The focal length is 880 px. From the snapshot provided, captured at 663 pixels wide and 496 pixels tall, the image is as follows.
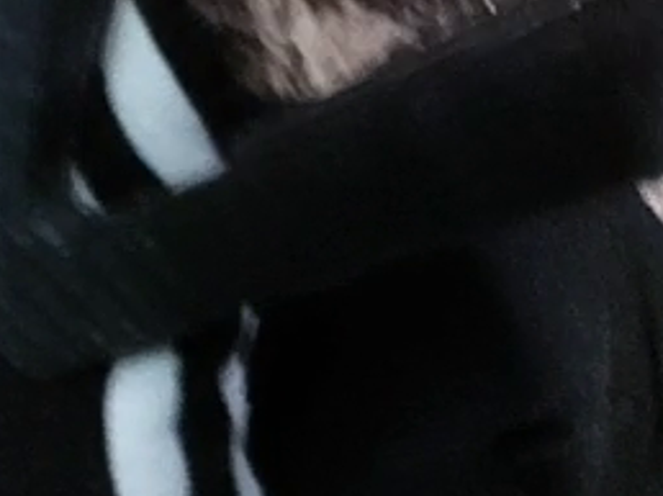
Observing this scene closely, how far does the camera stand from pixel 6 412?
0.074 metres

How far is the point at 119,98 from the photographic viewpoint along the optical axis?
6.3 centimetres

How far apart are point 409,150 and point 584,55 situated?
0.012 m

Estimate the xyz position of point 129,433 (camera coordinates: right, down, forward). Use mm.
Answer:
(-17, 16, 71)

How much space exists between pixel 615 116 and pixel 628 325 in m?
0.079

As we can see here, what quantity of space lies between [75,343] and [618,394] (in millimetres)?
78

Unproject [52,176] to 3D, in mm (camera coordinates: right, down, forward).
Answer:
(-20, -5, 60)

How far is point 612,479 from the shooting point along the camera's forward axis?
11.7 centimetres

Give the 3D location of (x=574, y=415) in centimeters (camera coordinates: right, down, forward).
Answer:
(3.3, 2.2, 11.3)

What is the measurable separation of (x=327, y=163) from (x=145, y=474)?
35 millimetres

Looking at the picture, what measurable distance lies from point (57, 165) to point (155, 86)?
11 millimetres

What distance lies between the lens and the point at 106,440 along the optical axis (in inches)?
2.80

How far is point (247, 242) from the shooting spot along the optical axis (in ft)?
0.188

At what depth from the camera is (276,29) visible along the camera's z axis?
9.8 centimetres

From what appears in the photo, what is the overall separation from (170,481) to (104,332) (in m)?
0.016

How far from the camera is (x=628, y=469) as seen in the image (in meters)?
0.118

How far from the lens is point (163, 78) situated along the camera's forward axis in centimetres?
6.8

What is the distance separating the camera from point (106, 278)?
0.205 feet
